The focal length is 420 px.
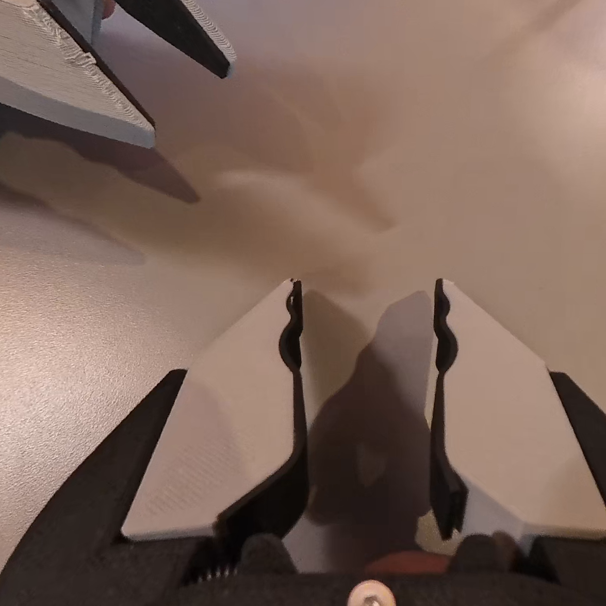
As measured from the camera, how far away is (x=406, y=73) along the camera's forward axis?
0.19 metres

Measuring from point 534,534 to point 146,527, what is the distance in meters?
0.06

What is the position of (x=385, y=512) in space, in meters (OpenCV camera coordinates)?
(0.029, 0.070, 0.133)

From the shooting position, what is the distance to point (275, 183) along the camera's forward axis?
7.04 inches

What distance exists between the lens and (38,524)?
0.223ft

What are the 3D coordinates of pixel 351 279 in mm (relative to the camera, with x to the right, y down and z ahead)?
(21, -9, 162)

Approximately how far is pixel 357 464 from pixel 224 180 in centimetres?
12.4

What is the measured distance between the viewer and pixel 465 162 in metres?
0.18

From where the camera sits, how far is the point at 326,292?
161mm

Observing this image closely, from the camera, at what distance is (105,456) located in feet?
0.26

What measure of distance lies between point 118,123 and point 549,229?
0.516 feet

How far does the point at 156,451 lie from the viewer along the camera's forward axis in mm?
78

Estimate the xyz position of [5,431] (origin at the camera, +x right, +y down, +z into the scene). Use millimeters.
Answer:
(-95, 43, 153)

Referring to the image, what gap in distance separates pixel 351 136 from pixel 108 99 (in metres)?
0.11

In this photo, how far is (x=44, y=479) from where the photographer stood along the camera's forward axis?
0.15 metres

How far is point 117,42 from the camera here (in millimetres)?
208

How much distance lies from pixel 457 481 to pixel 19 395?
15.1 cm

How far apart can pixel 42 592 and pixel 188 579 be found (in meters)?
0.02
